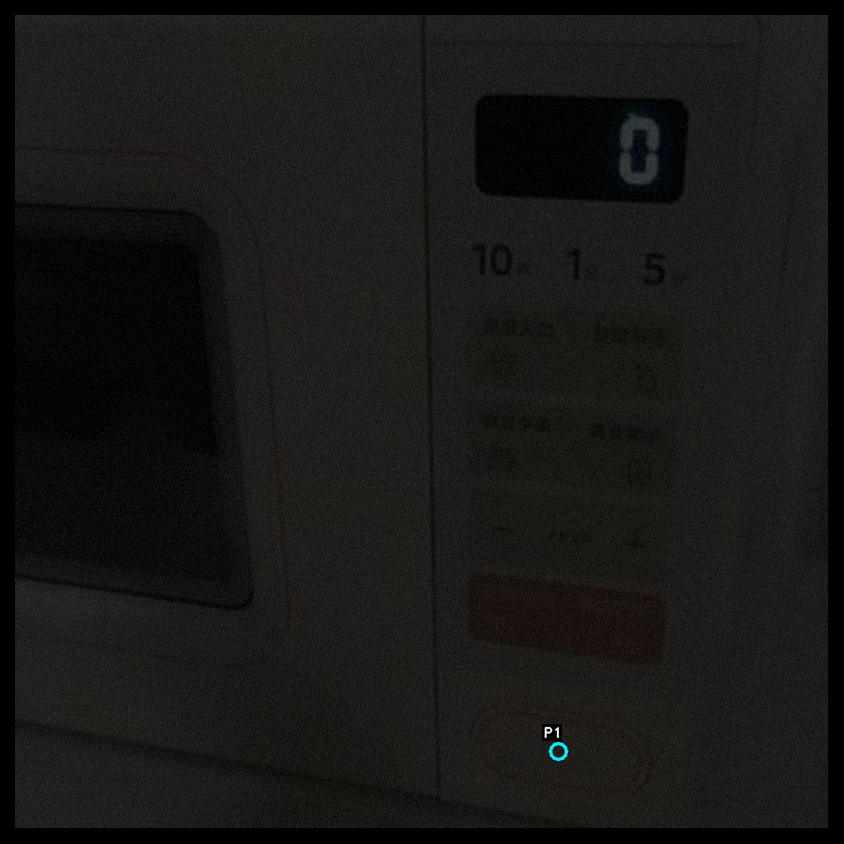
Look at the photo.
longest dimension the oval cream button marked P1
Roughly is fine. Probably 57 millimeters.
